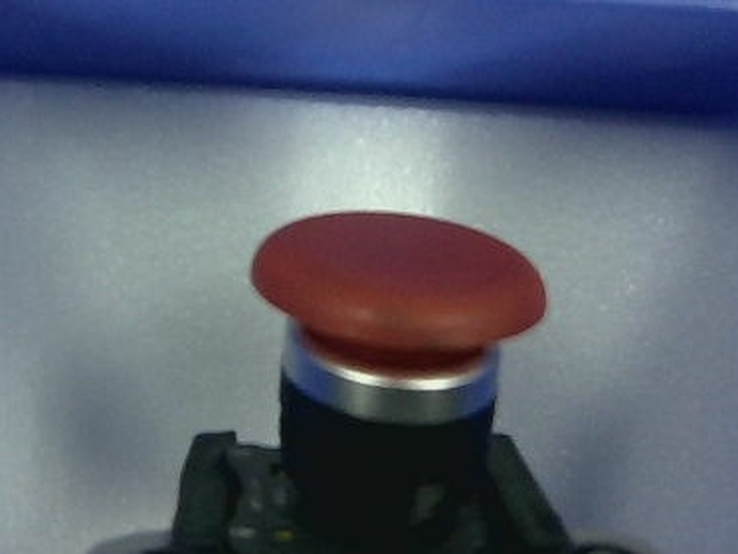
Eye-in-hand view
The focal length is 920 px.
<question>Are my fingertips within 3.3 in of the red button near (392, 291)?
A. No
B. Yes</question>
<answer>B.</answer>
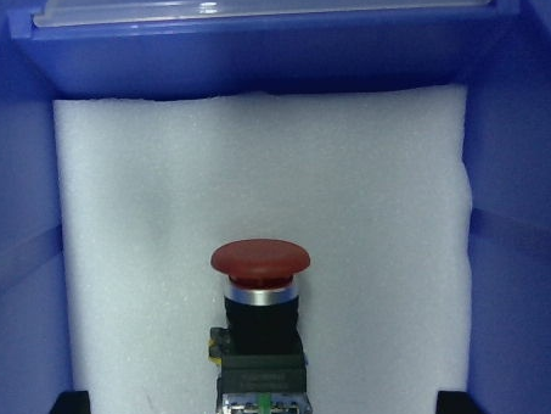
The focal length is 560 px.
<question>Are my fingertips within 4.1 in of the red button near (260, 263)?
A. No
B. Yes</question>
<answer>B.</answer>
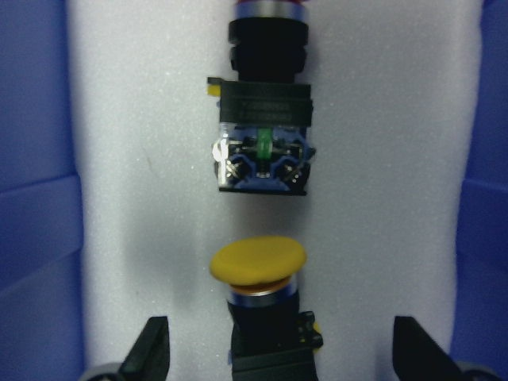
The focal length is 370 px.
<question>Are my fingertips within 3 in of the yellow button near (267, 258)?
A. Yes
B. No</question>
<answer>A.</answer>
